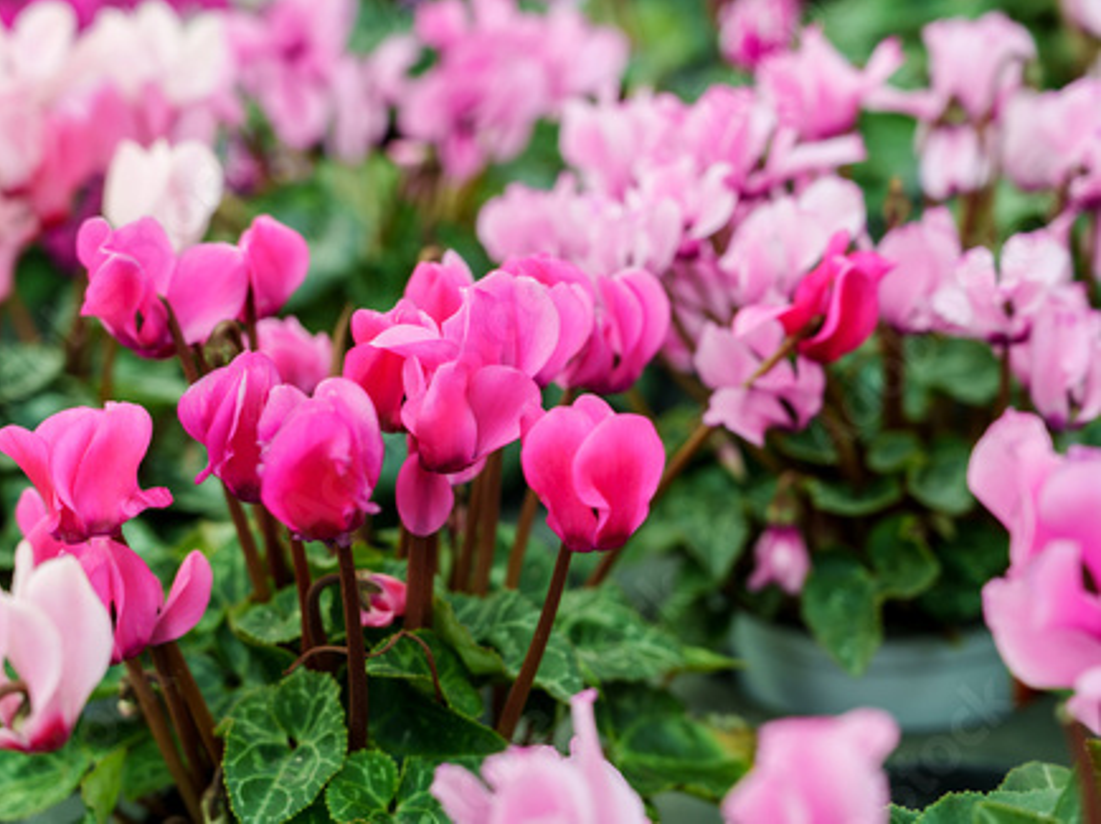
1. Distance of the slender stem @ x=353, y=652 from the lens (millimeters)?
556mm
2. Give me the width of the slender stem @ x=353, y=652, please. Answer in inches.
0.2in
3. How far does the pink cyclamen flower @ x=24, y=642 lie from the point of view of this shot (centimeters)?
48.8cm
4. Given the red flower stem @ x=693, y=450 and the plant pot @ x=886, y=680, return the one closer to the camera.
the red flower stem
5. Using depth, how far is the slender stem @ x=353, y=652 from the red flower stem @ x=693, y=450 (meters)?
0.150m
